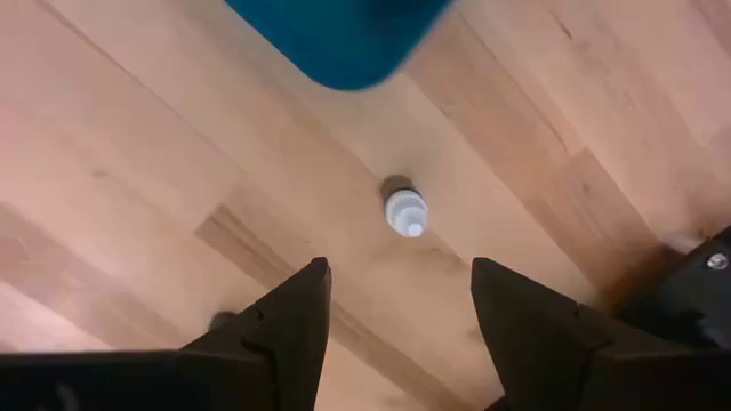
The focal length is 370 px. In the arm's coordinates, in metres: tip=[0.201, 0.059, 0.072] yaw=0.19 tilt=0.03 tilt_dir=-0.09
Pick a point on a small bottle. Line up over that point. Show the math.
Small bottle: pixel (404, 206)
Where the gripper would land: (382, 184)
Error right in the image ≈ 0.009 m
Error up in the image ≈ -0.003 m
Image right, in the arm's axes = (cos(yaw), sin(yaw)) = (cos(0.19), sin(0.19)) = (0.982, 0.189)
Image up, in the arm's axes = (-sin(yaw), cos(yaw)) = (-0.189, 0.982)
Move = error right · image right + error up · image up = 0.009 · (0.982, 0.189) + (-0.003) · (-0.189, 0.982) = (0.009, -0.001) m
New position = tip + move = (0.201, 0.059) + (0.009, -0.001) = (0.210, 0.058) m
Length of the move = √(0.009² + (-0.001)²) = 0.009 m
Lined up before moving (within 0.02 m)? 0.009 < 0.02, so yes
